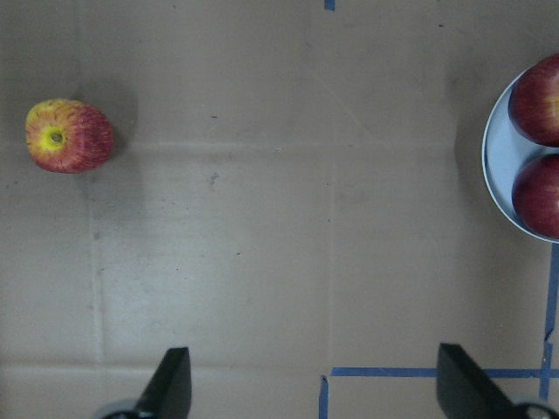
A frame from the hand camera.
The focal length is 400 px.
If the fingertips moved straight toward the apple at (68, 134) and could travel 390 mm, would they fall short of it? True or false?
False

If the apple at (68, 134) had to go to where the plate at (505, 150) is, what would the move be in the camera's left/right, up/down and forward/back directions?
Right: 403 mm, down: 7 mm, forward: 45 mm

